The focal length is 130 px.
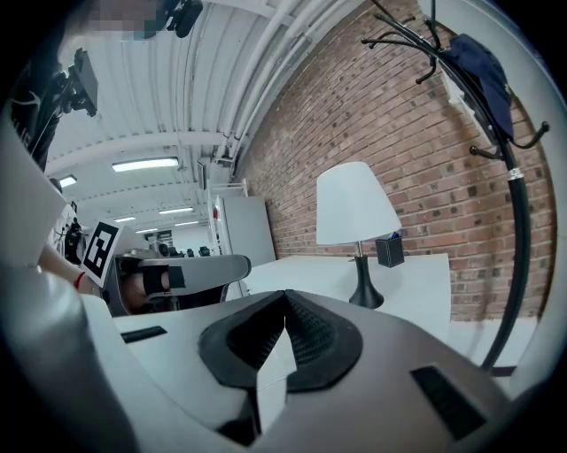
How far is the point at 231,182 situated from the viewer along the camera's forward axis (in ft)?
10.601

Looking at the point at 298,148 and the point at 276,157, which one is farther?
the point at 276,157

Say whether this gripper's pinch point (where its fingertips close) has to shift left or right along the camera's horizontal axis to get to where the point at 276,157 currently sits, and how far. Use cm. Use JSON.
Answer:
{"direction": "left", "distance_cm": 8.0}

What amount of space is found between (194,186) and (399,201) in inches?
175.66

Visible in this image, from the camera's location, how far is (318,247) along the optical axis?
3.505 ft

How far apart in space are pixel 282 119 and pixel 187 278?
1608mm

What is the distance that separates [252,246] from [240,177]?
1.782 metres

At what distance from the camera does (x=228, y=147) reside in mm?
2082

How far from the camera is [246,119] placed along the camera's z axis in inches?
56.36

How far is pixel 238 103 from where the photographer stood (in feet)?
3.798

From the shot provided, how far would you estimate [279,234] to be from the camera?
157.4cm

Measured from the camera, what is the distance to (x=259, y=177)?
1.831 metres

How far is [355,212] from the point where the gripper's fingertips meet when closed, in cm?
21.2

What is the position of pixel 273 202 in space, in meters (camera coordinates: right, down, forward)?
(-0.137, -0.281, 1.592)

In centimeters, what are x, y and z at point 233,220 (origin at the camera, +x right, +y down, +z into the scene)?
(-55.4, -5.1, 139.2)

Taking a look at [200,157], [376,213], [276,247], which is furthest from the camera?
[200,157]

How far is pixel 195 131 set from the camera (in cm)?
173.0

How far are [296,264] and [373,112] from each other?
108.4 centimetres

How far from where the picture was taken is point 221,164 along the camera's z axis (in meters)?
2.394

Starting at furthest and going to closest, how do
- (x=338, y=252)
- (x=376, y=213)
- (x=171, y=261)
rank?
(x=338, y=252)
(x=376, y=213)
(x=171, y=261)

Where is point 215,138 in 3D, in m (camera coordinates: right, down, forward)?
(-1.181, -1.494, 1.908)

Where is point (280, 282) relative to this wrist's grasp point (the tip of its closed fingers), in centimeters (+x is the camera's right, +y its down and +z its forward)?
(-1.5, 24.3, 55.1)

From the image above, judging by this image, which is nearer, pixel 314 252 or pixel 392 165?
pixel 392 165

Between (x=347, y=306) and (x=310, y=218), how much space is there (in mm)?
1052

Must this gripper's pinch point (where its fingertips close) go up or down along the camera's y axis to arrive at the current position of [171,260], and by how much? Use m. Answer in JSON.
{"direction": "up", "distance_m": 0.023}

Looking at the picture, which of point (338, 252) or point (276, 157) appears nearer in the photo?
point (338, 252)

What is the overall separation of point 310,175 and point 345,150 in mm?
343
